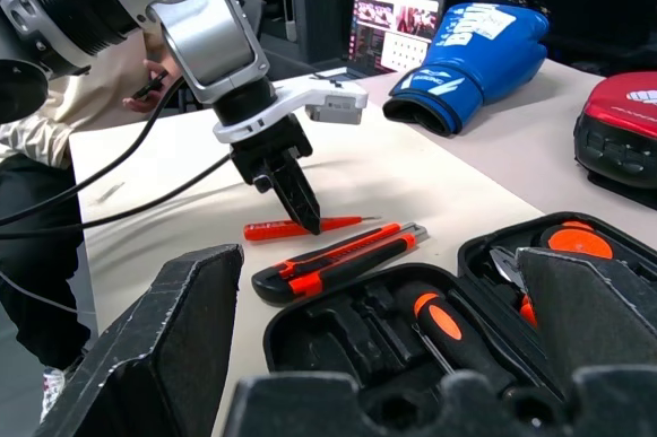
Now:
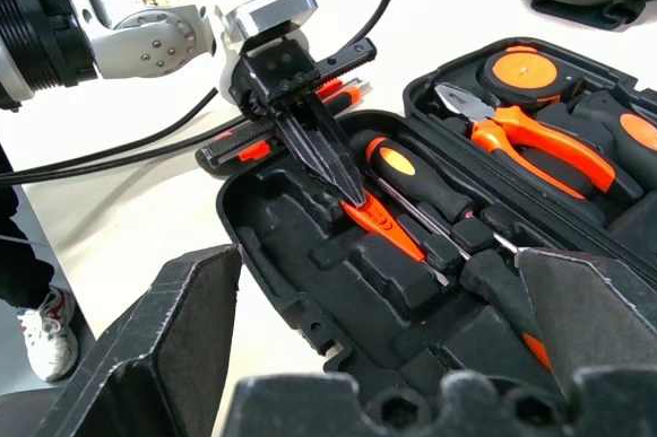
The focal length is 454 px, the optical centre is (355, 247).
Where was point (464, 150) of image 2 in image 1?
[511, 322]
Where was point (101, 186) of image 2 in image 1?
hidden
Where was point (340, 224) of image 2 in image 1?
[379, 376]
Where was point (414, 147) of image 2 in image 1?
[463, 310]
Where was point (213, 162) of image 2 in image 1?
[267, 287]
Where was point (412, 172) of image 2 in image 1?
[458, 335]
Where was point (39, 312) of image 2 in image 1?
[64, 373]
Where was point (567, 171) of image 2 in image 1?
hidden
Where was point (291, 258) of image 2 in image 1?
hidden
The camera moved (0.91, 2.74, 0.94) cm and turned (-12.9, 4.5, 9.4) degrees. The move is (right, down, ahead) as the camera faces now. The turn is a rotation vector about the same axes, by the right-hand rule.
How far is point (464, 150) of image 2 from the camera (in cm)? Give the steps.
Match in image 1: (511, 322)
Lens distortion: small
With the camera's turn undone = (511, 322) rotated by (12.9, -4.5, -9.4) degrees = (473, 196)
Parallax in y = 196 − 150 = 46 px
Pixels from centre = 196 − 247 = -51 px
Depth = (focal length × move down − pixels from centre × move ahead) ÷ parallax = (454 × 2.74 − (-51) × 0.94) ÷ 46 = (1243.96 − (-47.94)) ÷ 46 = 1291.9 ÷ 46 = 28.1 cm
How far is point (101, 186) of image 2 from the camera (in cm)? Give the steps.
Match in image 1: hidden, so can't triangulate
Estimated depth ≈ 32.2 cm
